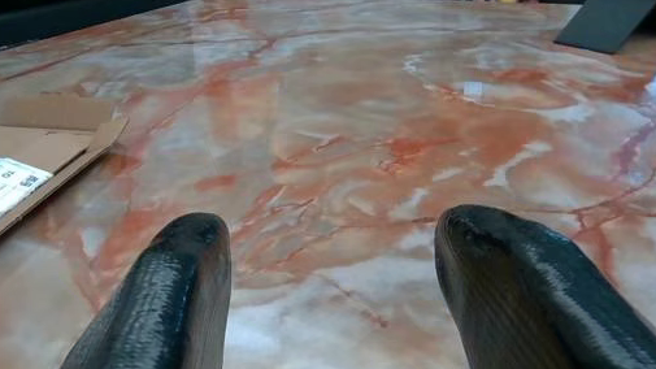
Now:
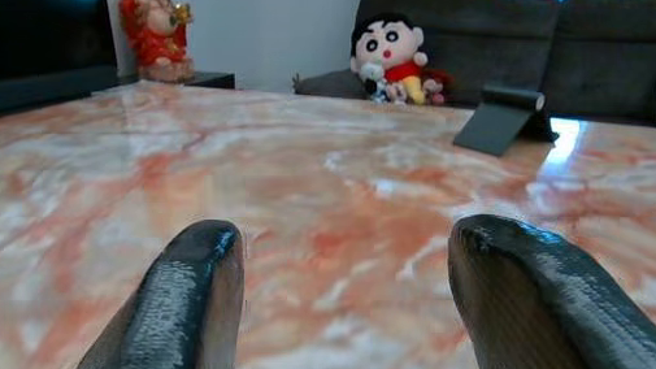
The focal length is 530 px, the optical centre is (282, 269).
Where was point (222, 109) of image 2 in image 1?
[292, 16]
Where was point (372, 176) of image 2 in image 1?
[457, 78]
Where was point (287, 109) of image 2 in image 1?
[362, 13]
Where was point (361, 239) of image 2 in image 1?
[444, 145]
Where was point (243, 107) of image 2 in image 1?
[314, 12]
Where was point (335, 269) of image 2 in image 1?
[415, 176]
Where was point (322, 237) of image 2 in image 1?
[400, 143]
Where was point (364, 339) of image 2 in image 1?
hidden
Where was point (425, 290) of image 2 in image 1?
[520, 199]
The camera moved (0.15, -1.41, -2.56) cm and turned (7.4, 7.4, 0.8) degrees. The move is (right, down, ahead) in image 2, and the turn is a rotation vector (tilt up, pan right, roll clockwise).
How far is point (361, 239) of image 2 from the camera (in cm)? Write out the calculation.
Same point in image 1: (444, 145)
Lens distortion: small
Without the rotation = (444, 145) rotated by (-7.4, -7.4, -0.8) degrees = (368, 216)
Shift in y = 216 - 239 = -23 px
Pixels from centre = 216 - 269 = -53 px
Depth = (focal length * move down - pixels from centre * move ahead) / shift = (530 * (-1.41) - (-53) * (-2.56)) / (-23) = (-747.3 - 135.68) / (-23) = -882.98 / (-23) = 38.4 cm
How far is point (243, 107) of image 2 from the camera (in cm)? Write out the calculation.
Same point in image 1: (314, 12)
Lens distortion: small
Without the rotation = (314, 12) rotated by (-7.4, -7.4, -0.8) degrees = (243, 92)
Shift in y = 92 - 107 = -15 px
Pixels from centre = 92 - 269 = -177 px
Depth = (focal length * move down - pixels from centre * move ahead) / shift = (530 * (-1.41) - (-177) * (-2.56)) / (-15) = (-747.3 - 453.12) / (-15) = -1200.42 / (-15) = 80.0 cm
